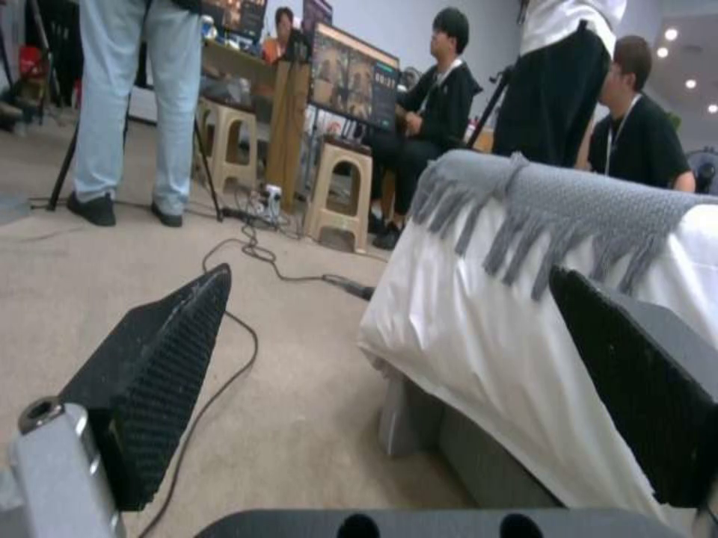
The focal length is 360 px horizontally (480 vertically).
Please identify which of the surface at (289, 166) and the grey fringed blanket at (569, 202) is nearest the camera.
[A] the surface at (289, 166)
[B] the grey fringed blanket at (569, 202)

B

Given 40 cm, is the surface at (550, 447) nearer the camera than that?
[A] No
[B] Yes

A

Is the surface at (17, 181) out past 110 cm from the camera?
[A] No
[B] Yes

B

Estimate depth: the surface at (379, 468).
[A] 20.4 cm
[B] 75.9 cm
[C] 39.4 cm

B

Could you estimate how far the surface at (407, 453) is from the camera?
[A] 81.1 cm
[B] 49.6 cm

A

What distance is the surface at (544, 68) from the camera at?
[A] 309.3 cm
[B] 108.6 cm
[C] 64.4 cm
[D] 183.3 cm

B

